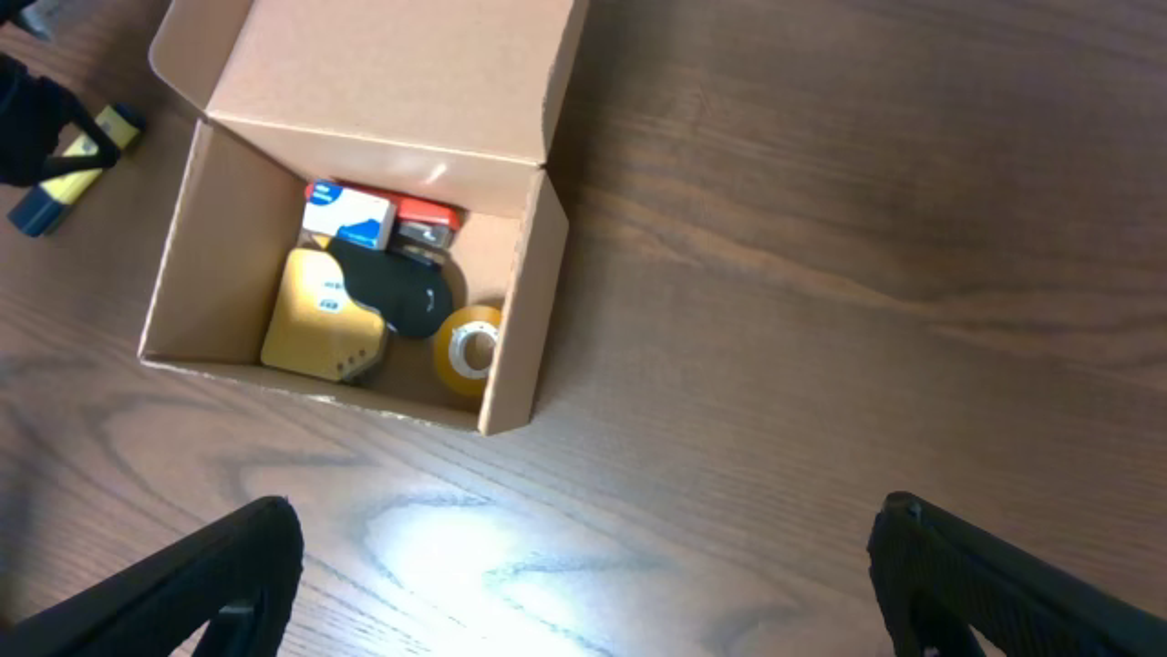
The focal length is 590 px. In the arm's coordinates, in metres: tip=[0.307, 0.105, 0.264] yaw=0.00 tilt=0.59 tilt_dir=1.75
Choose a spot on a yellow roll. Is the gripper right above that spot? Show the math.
Yellow roll: pixel (476, 320)
Where the gripper would land: (632, 451)
Error right in the image ≈ -0.094 m
Error up in the image ≈ 0.079 m
Image right, in the arm's axes = (cos(yaw), sin(yaw)) = (cos(0.00), sin(0.00)) = (1.000, 0.000)
Image up, in the arm's axes = (-sin(yaw), cos(yaw)) = (0.000, 1.000)
Move = error right × image right + error up × image up = -0.094 × (1.000, 0.000) + 0.079 × (0.000, 1.000) = (-0.094, 0.079) m
Goal = tip + move = (0.307, 0.105) + (-0.094, 0.079) = (0.213, 0.184) m
Distance to move = √((-0.094)² + 0.079²) = 0.123 m
Lined up (within 0.02 m)? 0.123 ≥ 0.02, so no
